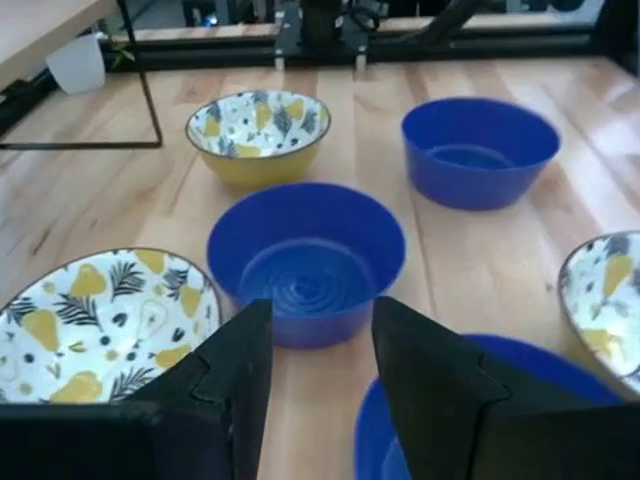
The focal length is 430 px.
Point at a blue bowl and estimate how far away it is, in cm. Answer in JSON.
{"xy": [480, 144], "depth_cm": 39.6}
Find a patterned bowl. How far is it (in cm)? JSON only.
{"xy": [255, 132], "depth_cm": 41.6}
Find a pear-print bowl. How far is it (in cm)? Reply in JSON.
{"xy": [107, 320], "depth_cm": 25.9}
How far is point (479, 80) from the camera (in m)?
0.523
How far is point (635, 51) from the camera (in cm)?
51.6
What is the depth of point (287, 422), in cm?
22.7
